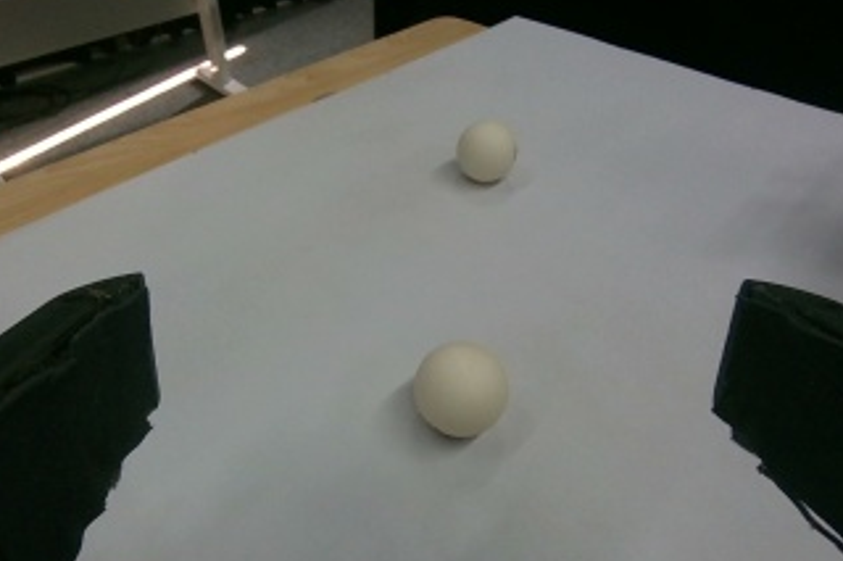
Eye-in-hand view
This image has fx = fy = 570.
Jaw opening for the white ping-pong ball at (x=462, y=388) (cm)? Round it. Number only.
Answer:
4
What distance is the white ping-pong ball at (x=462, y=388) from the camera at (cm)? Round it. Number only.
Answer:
23
